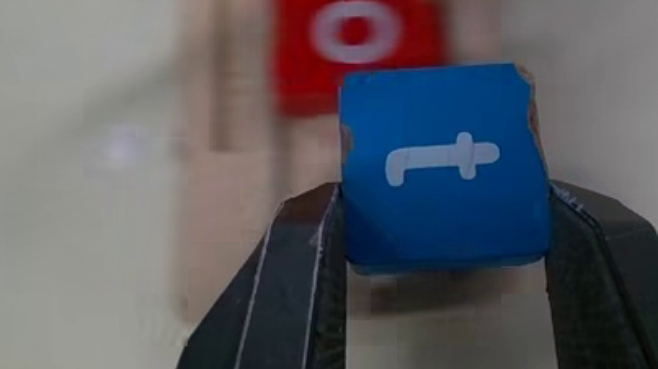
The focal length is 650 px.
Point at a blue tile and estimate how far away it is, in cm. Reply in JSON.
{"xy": [446, 183], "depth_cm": 9.3}
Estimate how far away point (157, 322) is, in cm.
11.2
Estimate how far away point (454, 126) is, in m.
0.096
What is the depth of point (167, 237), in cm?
11.8
